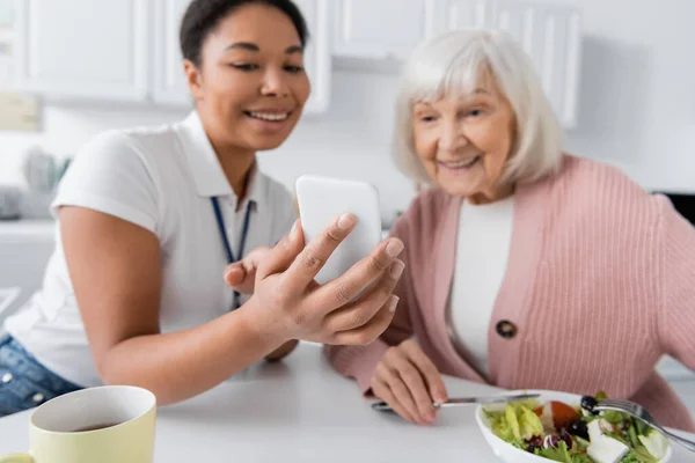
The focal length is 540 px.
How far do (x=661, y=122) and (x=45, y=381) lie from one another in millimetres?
3590

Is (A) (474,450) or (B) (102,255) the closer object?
(A) (474,450)

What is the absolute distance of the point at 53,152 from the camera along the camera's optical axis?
271 cm

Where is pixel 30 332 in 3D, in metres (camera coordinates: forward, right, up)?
(0.94, -0.56, -0.18)

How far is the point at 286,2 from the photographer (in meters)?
0.97

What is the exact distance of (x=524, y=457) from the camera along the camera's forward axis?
544mm

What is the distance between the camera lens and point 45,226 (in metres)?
2.25

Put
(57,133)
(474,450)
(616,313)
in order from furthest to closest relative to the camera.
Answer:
(57,133), (616,313), (474,450)

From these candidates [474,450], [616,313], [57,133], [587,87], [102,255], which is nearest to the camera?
[474,450]

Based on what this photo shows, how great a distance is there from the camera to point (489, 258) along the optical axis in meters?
1.05

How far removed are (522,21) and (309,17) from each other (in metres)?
1.09

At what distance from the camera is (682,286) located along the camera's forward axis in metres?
0.87

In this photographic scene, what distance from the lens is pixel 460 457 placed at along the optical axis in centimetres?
61

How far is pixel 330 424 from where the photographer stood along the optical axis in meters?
0.68

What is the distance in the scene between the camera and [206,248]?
0.92 meters

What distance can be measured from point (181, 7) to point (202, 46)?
1653 mm

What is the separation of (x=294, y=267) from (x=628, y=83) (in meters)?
3.41

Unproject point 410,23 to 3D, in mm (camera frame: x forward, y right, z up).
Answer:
(2588, 305, 1006)

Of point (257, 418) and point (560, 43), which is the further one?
point (560, 43)

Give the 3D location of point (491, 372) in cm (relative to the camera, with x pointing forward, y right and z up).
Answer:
(102, 27, -27)

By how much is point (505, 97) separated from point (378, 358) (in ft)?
1.75

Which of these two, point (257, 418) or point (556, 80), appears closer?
point (257, 418)

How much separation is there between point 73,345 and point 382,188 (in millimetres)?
2266
